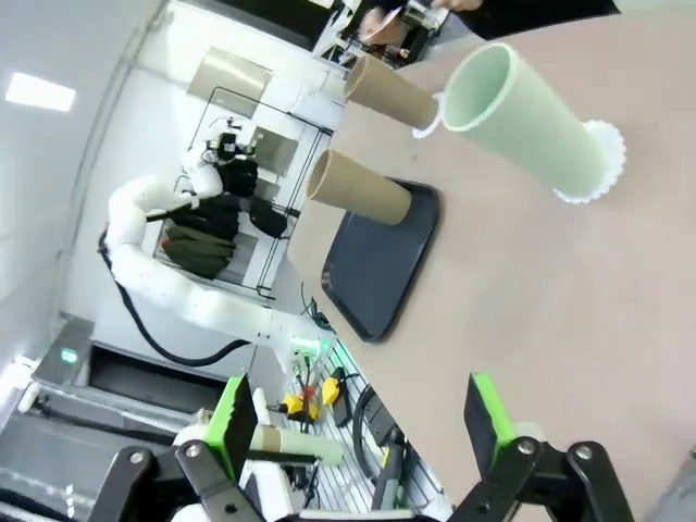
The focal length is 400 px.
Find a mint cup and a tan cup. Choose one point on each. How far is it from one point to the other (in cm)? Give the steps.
Mint cup: pixel (501, 106), depth ≈ 25.2 cm
Tan cup: pixel (342, 184), depth ≈ 57.6 cm
Offset in the image plane ≈ 12.0 cm
Depth offset = 57.6 - 25.2 = 32.4 cm
Distance = √(offset in the image plane² + depth offset²) = √(12.0² + 32.4²) = 34.6 cm
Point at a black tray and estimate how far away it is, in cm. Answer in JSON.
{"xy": [375, 258], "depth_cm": 69.5}
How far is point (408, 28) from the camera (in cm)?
274.5
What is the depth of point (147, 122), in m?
3.666
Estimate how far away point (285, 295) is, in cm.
409.7
